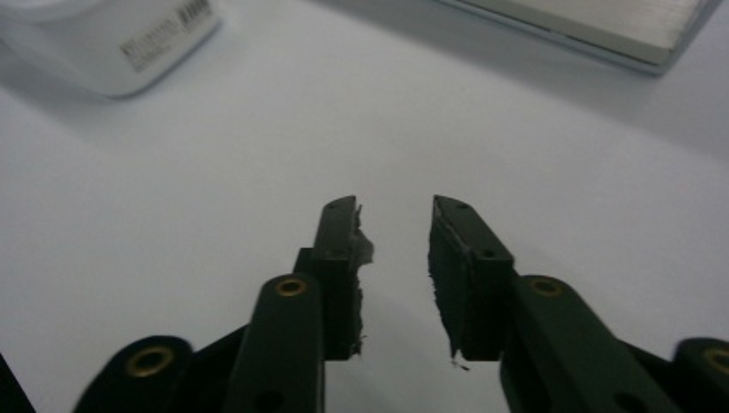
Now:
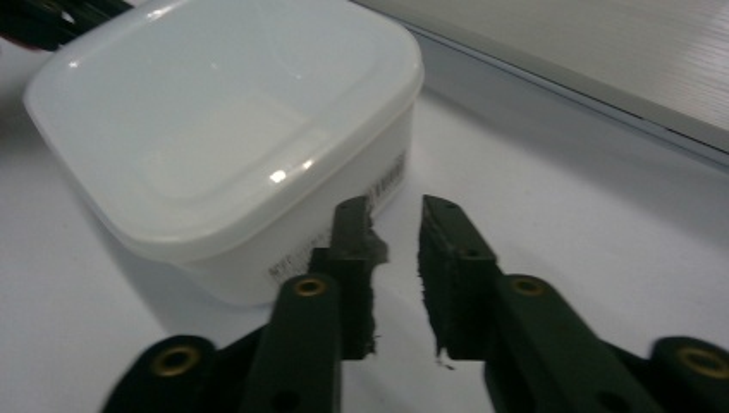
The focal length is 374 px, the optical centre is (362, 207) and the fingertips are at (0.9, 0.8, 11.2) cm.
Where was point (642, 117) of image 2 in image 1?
[549, 29]
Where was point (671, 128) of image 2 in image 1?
[571, 35]
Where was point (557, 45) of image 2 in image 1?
out of view
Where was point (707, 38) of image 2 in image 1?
out of view
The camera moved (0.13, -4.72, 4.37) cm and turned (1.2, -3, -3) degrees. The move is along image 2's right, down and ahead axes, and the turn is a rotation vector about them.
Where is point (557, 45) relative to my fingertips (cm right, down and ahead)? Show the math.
Match in image 1: out of view, so can't triangulate
Depth by eye ~ 19.4 cm
Right of the camera = (x - centre x) * depth / focal length = (557 - 362) * 19.4 / 374 = 10.1 cm
Down from the camera = (y - centre y) * depth / focal length = (45 - 207) * 19.4 / 374 = -8.4 cm
Offset = (right, down, depth) - fingertips = (10.1, -8.4, 19.4) - (0.9, 0.8, 11.2) = (9.2, -9.2, 8.2) cm
Between the fingers? no
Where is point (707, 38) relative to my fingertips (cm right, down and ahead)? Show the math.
Match in image 1: out of view, so can't triangulate
Depth by eye ~ 18.5 cm
Right of the camera = (x - centre x) * depth / focal length = (707 - 362) * 18.5 / 374 = 17.1 cm
Down from the camera = (y - centre y) * depth / focal length = (38 - 207) * 18.5 / 374 = -8.4 cm
Offset = (right, down, depth) - fingertips = (17.1, -8.4, 18.5) - (0.9, 0.8, 11.2) = (16.2, -9.2, 7.3) cm
Between the fingers? no
